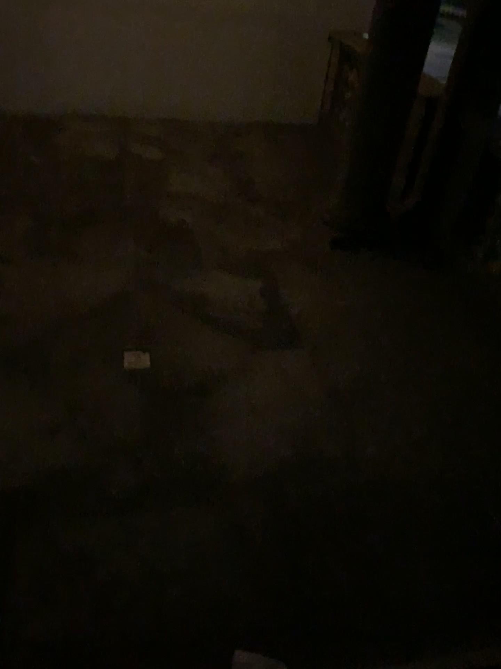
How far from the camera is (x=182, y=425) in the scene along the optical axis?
266cm

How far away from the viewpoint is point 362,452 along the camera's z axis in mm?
2646

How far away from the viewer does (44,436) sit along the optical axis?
2.52 meters

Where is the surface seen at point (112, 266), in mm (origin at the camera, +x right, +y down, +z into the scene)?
(-930, -411, 3738)

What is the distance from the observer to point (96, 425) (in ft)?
8.53

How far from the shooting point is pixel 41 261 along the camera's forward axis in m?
3.71

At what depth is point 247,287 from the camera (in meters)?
3.70

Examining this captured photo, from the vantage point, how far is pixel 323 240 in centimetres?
436

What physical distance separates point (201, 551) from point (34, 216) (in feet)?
9.94

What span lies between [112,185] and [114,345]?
2.15 meters

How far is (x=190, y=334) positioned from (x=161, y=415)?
667mm

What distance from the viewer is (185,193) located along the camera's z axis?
188 inches

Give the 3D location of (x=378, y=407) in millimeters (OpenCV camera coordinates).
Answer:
(678, 422, 2902)

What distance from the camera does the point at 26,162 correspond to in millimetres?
4930

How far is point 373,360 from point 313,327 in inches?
17.1

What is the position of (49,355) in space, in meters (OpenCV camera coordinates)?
(-1.07, 0.15, 2.95)

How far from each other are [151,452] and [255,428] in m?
0.52
